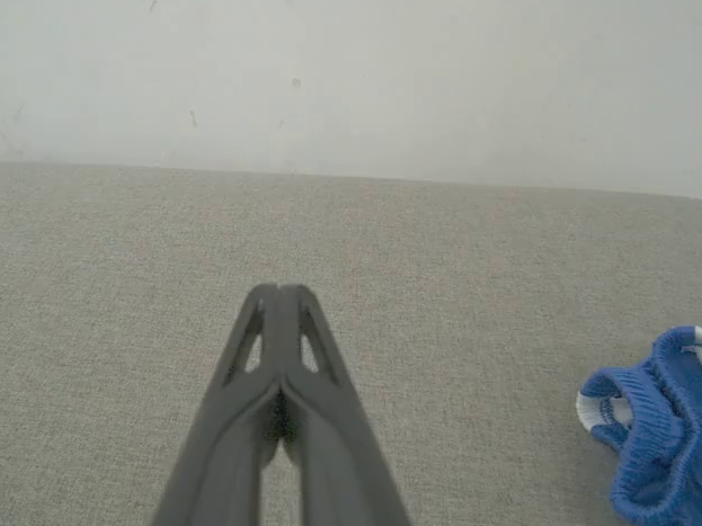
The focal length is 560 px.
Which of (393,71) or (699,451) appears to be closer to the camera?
(699,451)

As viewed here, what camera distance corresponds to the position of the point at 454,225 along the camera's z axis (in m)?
0.442

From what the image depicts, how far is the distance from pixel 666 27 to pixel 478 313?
1.292 ft

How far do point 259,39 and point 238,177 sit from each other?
0.573ft

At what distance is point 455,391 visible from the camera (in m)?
0.306

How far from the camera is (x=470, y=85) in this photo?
1.957 feet

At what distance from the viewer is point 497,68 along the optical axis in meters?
0.585

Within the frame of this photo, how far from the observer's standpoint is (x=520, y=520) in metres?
0.256

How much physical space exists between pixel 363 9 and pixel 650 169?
36.6 cm

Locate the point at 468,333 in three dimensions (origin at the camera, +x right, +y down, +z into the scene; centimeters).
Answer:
(6.8, 4.2, 34.0)

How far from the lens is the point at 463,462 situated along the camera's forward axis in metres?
0.273

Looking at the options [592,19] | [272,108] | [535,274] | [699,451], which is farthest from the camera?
[272,108]

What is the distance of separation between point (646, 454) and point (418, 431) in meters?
0.096

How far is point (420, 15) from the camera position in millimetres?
552

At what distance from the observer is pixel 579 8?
54.4 centimetres

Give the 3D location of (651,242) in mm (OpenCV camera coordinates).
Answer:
(229, -16, 450)

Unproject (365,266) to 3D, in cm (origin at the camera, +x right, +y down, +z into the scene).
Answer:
(0.9, 0.2, 38.6)

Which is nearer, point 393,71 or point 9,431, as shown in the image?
point 9,431

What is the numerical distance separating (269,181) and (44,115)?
0.354 meters

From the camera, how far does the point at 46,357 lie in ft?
0.977

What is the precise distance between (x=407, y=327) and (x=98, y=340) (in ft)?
0.594

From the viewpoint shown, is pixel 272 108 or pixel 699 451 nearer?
pixel 699 451

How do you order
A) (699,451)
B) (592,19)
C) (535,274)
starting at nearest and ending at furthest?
(699,451), (535,274), (592,19)
